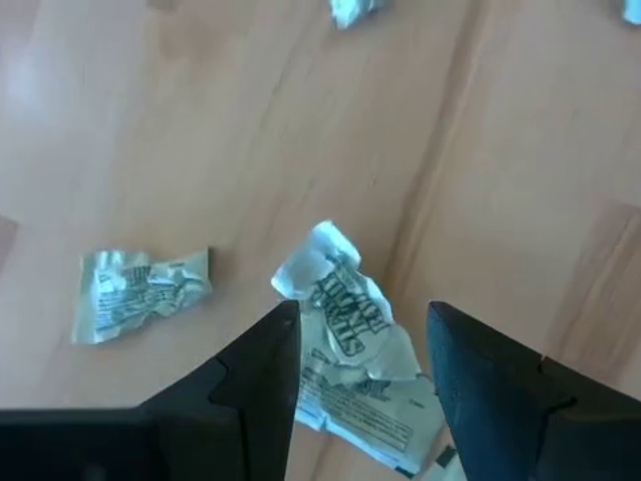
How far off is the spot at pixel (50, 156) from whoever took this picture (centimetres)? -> 16.8 cm.
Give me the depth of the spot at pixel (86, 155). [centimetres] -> 16.6 cm.
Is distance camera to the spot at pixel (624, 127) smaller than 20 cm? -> Yes.
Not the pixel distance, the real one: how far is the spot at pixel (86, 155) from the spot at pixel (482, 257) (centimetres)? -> 15.0 cm.
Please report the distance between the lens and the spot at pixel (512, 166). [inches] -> 5.5 in.
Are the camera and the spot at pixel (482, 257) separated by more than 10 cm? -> Yes.
